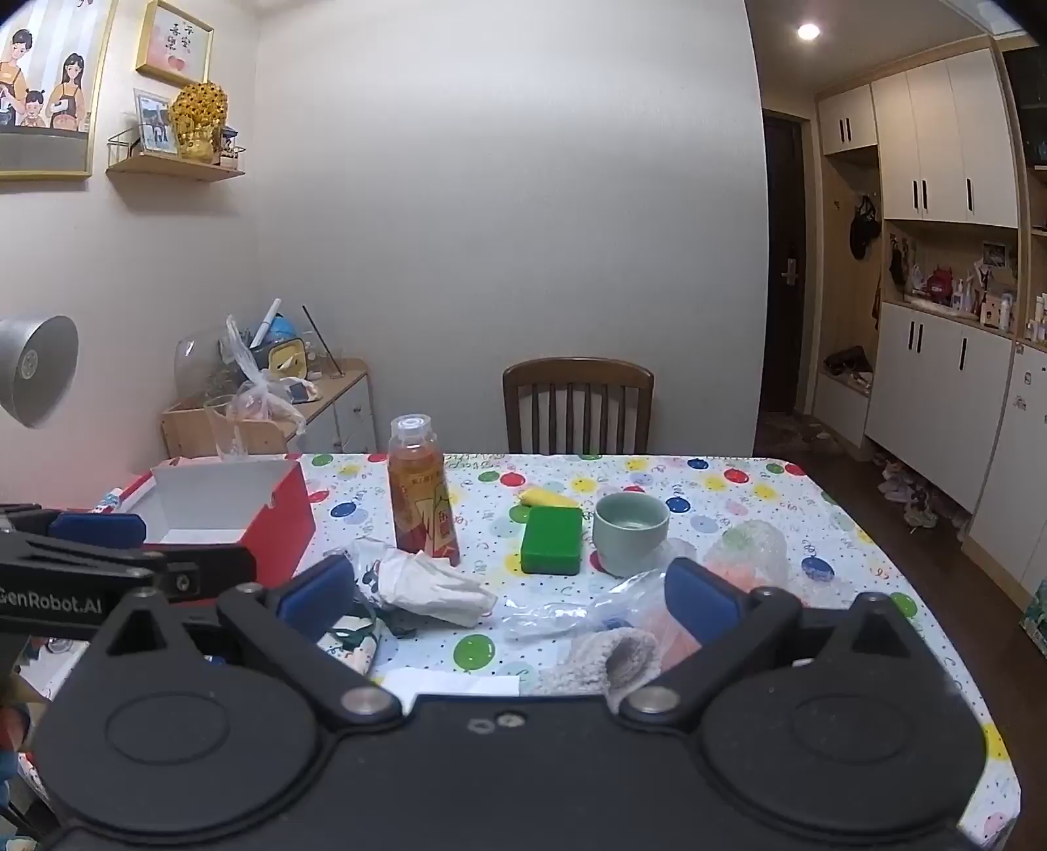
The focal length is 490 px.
will need to grip the green sponge, how wide is it
[centimeters]
6.9
Checking: how far is the green sponge at [550, 548] from the red box at [227, 509] (centimeters)?
48.7
What's the depth to the green sponge (centimeters)?
56.3
